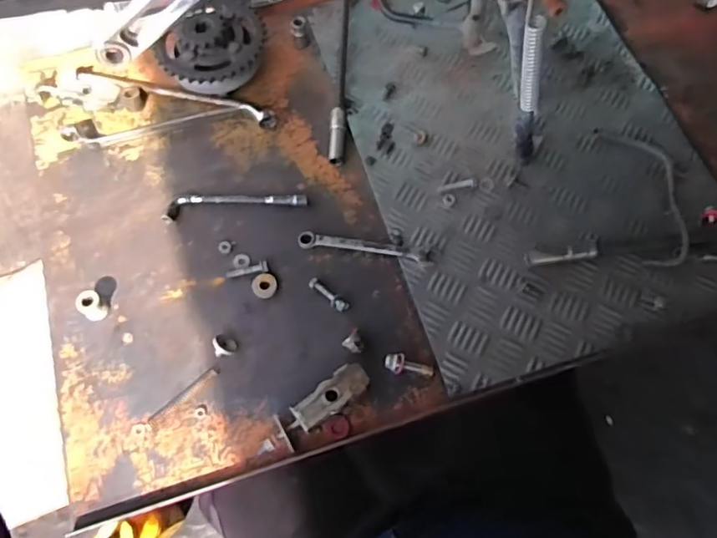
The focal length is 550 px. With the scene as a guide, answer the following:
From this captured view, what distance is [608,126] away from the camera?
2.298 feet

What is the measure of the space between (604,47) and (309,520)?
0.732 meters

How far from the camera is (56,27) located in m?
1.305

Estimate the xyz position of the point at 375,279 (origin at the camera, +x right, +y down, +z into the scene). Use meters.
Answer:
(0.019, 0.012, 0.625)

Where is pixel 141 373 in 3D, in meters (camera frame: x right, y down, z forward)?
(-0.230, 0.111, 0.583)

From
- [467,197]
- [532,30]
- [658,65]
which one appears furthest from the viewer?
[658,65]

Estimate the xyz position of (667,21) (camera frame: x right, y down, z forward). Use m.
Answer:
(0.440, -0.353, 0.783)

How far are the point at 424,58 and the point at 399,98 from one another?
0.265ft

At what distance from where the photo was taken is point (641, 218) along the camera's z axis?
2.135ft

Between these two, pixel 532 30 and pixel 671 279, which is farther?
pixel 671 279

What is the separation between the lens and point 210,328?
0.601m

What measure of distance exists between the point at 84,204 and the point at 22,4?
366 mm

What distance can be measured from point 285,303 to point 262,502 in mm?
241

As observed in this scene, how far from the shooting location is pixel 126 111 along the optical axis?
714 millimetres

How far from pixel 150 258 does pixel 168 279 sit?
3.6 cm

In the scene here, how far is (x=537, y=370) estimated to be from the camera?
0.579 m

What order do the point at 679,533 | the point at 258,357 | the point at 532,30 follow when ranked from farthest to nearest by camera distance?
the point at 679,533, the point at 258,357, the point at 532,30

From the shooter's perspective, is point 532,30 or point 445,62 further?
point 445,62

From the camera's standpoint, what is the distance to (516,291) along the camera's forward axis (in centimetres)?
61.5

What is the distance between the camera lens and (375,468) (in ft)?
2.919

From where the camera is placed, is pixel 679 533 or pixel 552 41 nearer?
pixel 552 41

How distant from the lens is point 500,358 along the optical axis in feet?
1.926

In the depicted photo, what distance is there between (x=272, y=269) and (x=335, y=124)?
204 millimetres
